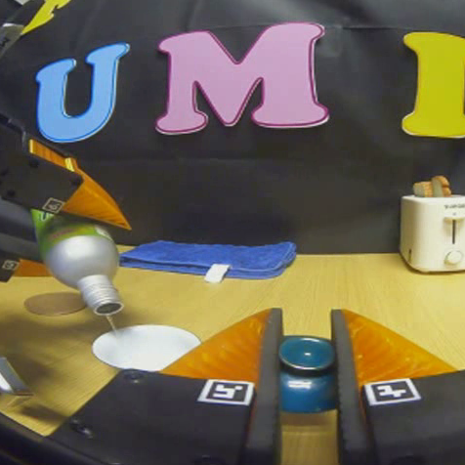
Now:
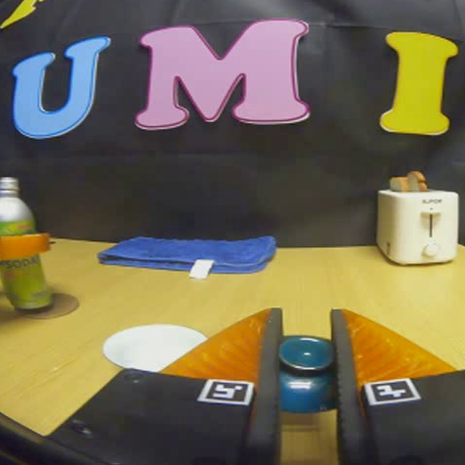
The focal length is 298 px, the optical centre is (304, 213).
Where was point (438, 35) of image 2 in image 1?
[457, 35]
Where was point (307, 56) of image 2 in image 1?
[324, 58]
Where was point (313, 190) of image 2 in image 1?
[335, 195]
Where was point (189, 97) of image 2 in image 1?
[208, 101]
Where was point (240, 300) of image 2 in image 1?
[252, 304]
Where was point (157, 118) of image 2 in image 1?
[177, 123]
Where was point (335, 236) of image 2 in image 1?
[358, 243]
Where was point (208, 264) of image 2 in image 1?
[223, 268]
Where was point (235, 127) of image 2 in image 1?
[255, 131]
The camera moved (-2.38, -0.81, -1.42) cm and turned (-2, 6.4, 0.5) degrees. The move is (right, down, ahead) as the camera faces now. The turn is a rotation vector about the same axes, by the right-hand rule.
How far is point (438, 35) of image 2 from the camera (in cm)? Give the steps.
In image 1: (457, 35)
Lens distortion: too large to triangulate
Depth ≈ 50.0 cm
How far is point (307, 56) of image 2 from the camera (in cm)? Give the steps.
In image 1: (324, 58)
Lens distortion: too large to triangulate
Depth ≈ 52.2 cm
